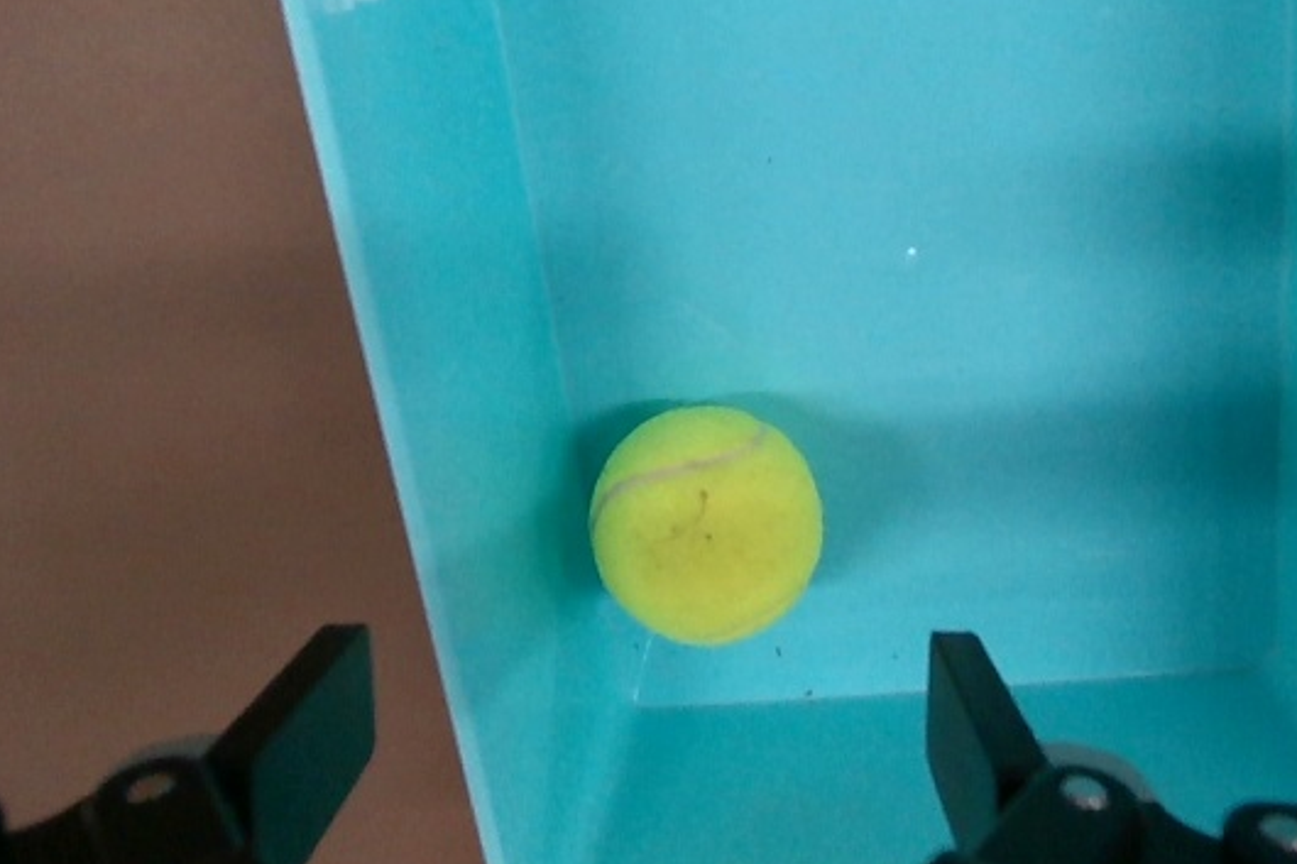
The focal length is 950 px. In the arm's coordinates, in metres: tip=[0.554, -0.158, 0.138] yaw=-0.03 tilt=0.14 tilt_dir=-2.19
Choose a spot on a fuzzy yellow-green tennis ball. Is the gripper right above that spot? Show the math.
Fuzzy yellow-green tennis ball: pixel (706, 510)
Going straight down, the gripper lands at: (702, 458)
Gap right in the picture: about 0.001 m
Gap up in the picture: about -0.012 m
Picture right, in the arm's axes = (cos(yaw), sin(yaw)) = (cos(-0.03), sin(-0.03)) = (1.000, -0.030)
Picture up, in the arm's axes = (-sin(yaw), cos(yaw)) = (0.030, 1.000)
Move = gap right * picture right + gap up * picture up = 0.001 * (1.000, -0.030) + (-0.012) * (0.030, 1.000) = (0.001, -0.012) m
Target = tip + move = (0.554, -0.158) + (0.001, -0.012) = (0.555, -0.170) m
Distance to move = sqrt(0.001^2 + (-0.012)^2) = 0.012 m
Lined up (within 0.02 m)? 0.012 < 0.02, so yes
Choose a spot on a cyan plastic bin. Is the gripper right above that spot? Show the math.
Cyan plastic bin: pixel (977, 96)
Going straight down, the gripper lands at: (702, 458)
Gap right in the picture: about 0.074 m
Gap up in the picture: about 0.090 m
Picture right, in the arm's axes = (cos(yaw), sin(yaw)) = (cos(-0.03), sin(-0.03)) = (1.000, -0.030)
Picture up, in the arm's axes = (-sin(yaw), cos(yaw)) = (0.030, 1.000)
Move = gap right * picture right + gap up * picture up = 0.074 * (1.000, -0.030) + 0.090 * (0.030, 1.000) = (0.077, 0.088) m
Target = tip + move = (0.554, -0.158) + (0.077, 0.088) = (0.631, -0.070) m
Distance to move = sqrt(0.077^2 + 0.088^2) = 0.117 m
Lined up (within 0.02 m)? 0.117 >= 0.02, so no
